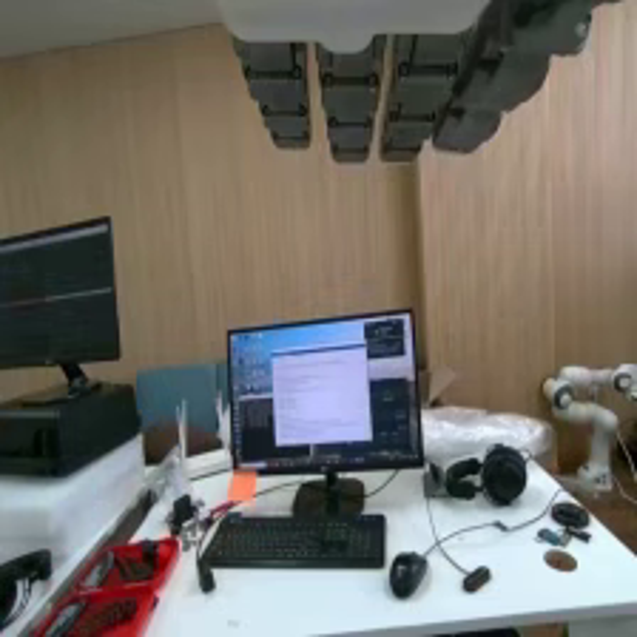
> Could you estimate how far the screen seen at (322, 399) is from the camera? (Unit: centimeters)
I'd say 108.8cm.
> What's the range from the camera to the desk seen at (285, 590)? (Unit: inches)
Somewhere near 32.4in.
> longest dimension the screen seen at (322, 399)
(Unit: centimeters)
Looks like 53.1cm.
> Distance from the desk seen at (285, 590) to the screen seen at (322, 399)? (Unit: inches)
About 15.0in, straight-line.
